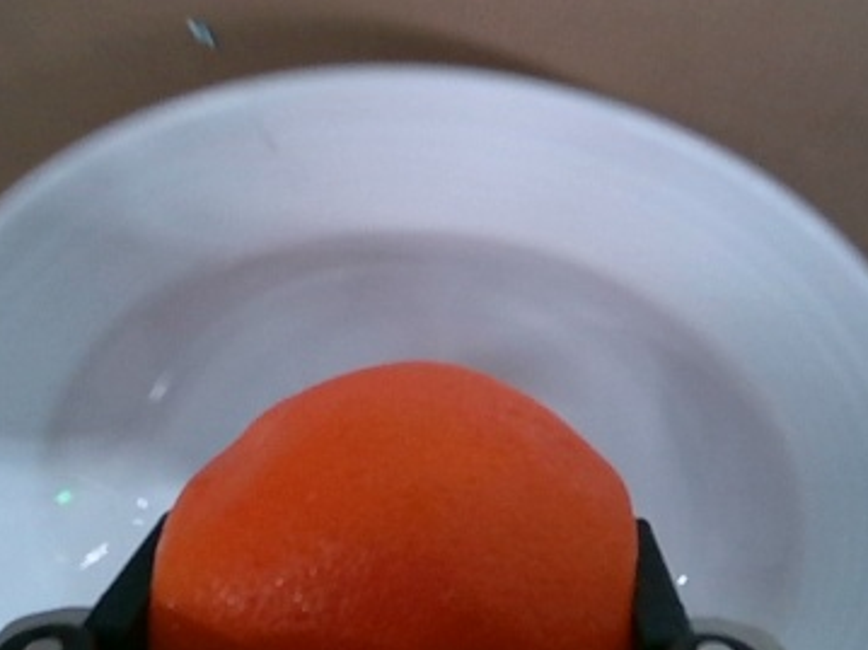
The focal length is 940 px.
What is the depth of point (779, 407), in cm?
19.1
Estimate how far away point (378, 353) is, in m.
0.196
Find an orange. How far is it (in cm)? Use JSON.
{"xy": [395, 581], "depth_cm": 11.4}
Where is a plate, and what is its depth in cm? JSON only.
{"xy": [272, 235], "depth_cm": 18.0}
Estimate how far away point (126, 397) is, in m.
0.198
